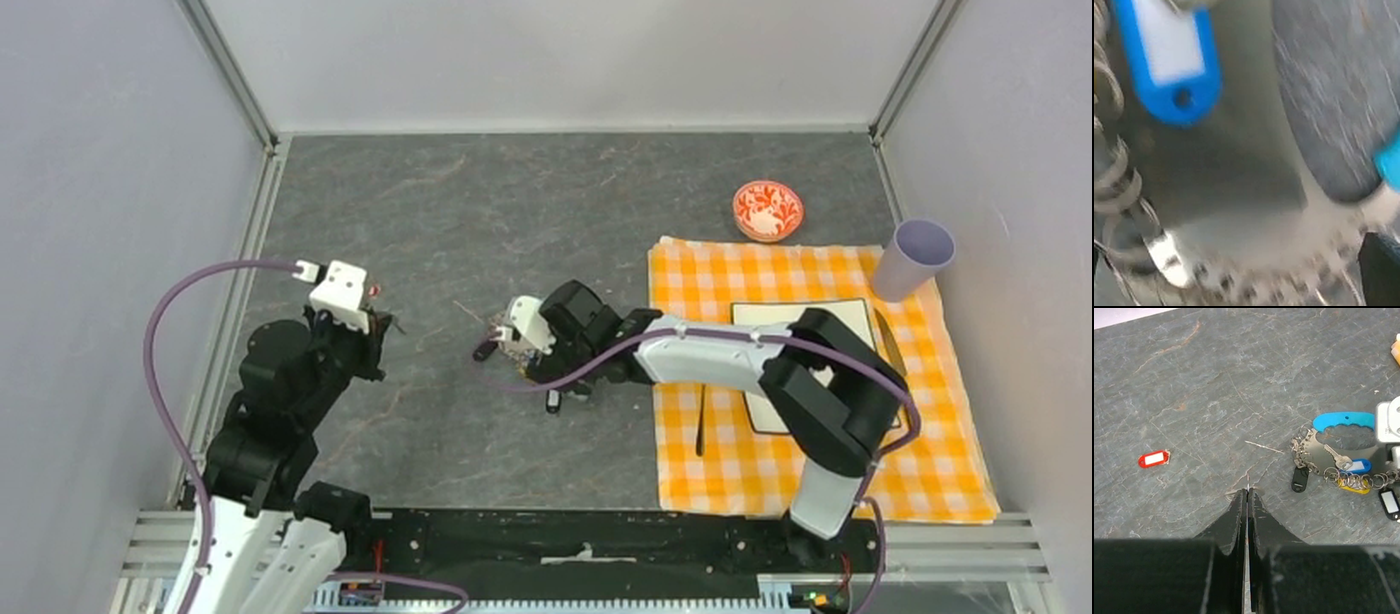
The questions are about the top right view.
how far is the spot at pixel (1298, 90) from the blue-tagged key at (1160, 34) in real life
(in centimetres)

~4.5 cm

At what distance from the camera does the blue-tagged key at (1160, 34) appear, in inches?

5.3 in or so.

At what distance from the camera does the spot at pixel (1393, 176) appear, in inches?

Somewhere near 6.9 in.

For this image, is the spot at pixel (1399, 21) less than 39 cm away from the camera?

Yes.

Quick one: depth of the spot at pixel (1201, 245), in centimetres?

16.1 cm or so.

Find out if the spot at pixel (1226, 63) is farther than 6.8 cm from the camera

Yes.

